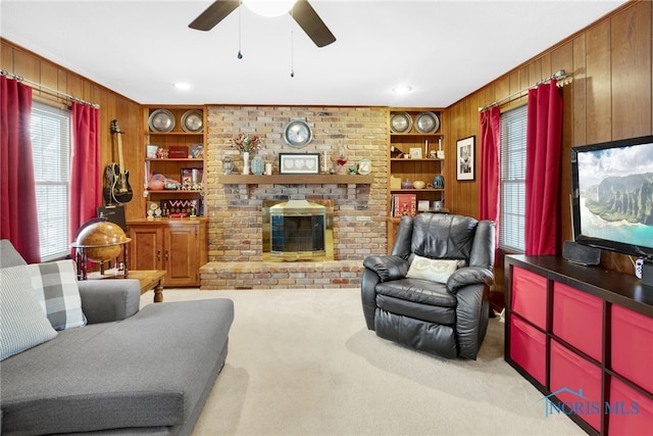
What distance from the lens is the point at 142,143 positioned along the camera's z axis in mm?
4621

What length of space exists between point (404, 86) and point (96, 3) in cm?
289

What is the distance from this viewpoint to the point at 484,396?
201 cm

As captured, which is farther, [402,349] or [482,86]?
[482,86]

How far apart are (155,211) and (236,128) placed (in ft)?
5.31

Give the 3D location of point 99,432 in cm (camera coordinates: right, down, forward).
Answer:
(-88, 83, 129)

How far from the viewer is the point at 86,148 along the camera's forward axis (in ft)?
11.1

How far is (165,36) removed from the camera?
2588 millimetres

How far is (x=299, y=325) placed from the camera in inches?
124

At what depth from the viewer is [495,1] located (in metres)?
2.11

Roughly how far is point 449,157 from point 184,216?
3839mm

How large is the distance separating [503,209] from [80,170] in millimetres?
4415

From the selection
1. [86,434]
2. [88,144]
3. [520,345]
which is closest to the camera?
[86,434]

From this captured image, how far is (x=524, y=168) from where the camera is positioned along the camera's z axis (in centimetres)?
326

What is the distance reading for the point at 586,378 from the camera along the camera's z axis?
176 cm

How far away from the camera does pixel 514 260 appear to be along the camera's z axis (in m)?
2.38

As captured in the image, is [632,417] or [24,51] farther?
[24,51]

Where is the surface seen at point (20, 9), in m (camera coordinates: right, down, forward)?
(-2.03, -1.38, 2.21)

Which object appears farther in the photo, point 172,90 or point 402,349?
point 172,90

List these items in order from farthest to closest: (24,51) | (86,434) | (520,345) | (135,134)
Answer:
(135,134) > (24,51) > (520,345) > (86,434)

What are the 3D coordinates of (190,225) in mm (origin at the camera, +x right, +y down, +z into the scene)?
(-1765, 93, 4324)

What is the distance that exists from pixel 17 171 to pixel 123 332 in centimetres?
182

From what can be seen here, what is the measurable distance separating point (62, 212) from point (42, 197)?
0.28 metres
